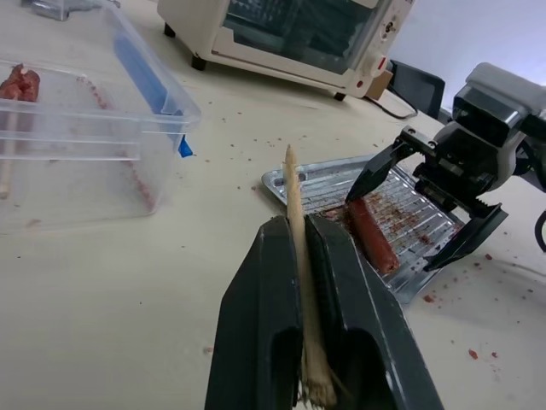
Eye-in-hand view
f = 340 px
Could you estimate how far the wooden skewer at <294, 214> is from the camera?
9.8 cm

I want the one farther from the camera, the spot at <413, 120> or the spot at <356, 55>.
The spot at <413, 120>

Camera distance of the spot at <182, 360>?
13.8 cm

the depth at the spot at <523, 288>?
31.4 cm

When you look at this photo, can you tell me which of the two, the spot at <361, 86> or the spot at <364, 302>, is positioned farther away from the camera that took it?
The spot at <361, 86>

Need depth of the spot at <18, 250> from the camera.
15.1 cm

